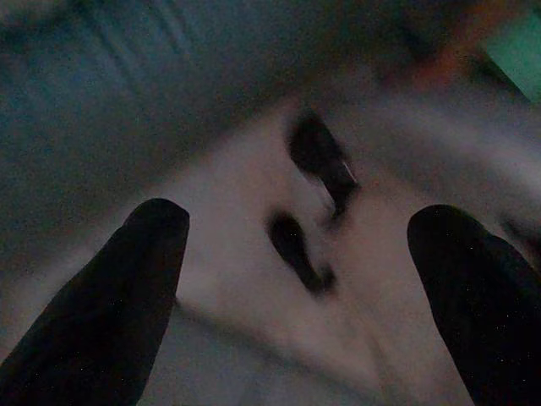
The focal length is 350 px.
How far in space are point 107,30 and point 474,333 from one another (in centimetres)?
22.0

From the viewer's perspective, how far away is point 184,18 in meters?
0.21

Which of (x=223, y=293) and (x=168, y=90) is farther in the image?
(x=223, y=293)

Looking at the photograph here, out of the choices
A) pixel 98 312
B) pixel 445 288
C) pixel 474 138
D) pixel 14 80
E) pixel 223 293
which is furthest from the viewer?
pixel 223 293

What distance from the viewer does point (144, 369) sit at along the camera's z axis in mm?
68

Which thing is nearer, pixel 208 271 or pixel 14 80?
pixel 14 80

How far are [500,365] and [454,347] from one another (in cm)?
1.3

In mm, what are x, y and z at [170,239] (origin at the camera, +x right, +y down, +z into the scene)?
(-26, 9, 86)

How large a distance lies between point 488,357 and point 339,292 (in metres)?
0.63

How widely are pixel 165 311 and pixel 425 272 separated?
0.07 metres

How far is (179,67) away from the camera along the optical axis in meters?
0.21

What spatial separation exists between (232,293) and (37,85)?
0.50 m

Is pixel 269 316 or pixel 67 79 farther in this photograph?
pixel 269 316

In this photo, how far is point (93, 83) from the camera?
18.8cm

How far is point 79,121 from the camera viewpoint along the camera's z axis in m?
0.19

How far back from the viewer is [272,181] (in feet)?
2.22

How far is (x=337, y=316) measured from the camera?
672mm

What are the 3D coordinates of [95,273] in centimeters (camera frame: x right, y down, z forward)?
(-3.4, 1.3, 6.5)

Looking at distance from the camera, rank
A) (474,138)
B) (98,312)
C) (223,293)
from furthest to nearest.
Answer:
(223,293) > (474,138) > (98,312)

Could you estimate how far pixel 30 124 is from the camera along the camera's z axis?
0.17 meters

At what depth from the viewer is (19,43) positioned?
0.17m

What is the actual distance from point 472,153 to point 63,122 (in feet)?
0.85

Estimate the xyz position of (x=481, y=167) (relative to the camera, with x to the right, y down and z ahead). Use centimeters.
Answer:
(14.5, -2.5, 23.7)
